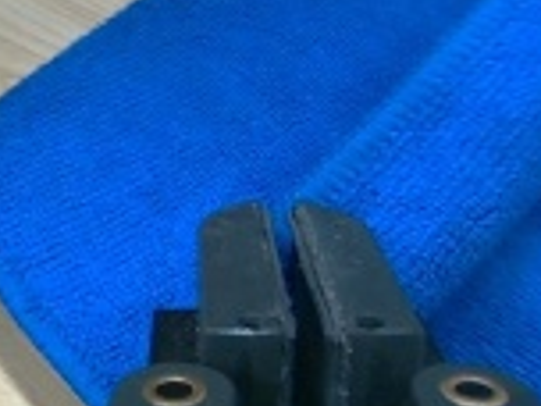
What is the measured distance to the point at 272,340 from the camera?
3.02 inches

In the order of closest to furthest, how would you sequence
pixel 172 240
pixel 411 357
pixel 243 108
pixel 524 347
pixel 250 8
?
pixel 411 357 → pixel 524 347 → pixel 172 240 → pixel 243 108 → pixel 250 8

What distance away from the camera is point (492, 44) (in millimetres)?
157

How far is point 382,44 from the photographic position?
194 millimetres

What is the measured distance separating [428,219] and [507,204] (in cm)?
1.5

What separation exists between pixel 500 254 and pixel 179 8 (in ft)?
0.346

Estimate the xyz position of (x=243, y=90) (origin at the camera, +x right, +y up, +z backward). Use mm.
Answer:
(-7, 27, -186)

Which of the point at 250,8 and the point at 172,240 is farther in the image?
the point at 250,8

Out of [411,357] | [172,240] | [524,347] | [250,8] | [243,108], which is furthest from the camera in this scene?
[250,8]

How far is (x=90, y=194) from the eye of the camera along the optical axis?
16.9 centimetres

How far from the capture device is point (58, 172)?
0.172m

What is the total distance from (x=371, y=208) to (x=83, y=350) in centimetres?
6.0

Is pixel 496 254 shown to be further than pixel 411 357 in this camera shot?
Yes

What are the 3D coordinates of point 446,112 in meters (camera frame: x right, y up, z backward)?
(0.032, 0.017, -0.145)

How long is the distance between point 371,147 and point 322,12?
0.072m

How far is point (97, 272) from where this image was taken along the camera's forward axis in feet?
0.516

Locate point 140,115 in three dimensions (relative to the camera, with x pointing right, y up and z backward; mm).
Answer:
(-31, 21, -182)

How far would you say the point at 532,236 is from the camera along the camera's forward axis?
0.152m

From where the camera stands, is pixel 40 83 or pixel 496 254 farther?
pixel 40 83

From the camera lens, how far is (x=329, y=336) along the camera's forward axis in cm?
7.7

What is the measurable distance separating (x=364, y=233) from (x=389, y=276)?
12 millimetres

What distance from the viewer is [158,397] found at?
7.0cm

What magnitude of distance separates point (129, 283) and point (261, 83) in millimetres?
61
